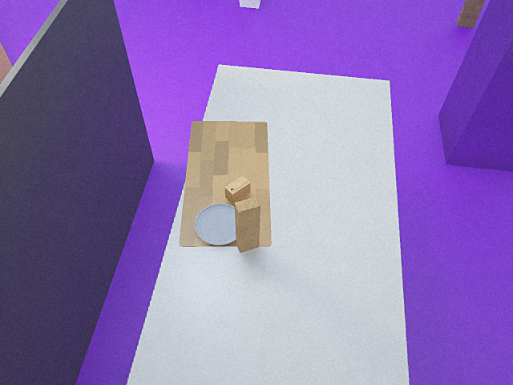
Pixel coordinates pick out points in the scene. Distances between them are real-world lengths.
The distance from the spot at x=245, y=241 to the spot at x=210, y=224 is 13.4 centimeters.
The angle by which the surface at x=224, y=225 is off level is 0 degrees.
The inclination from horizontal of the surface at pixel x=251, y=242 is 90 degrees.
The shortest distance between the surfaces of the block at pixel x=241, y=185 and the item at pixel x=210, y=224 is 1.0 centimeters.
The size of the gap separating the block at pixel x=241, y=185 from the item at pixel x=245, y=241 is 12.4 centimeters.
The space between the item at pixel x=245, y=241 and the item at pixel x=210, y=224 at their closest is 0.7 centimeters.
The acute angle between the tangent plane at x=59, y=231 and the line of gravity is 0 degrees.
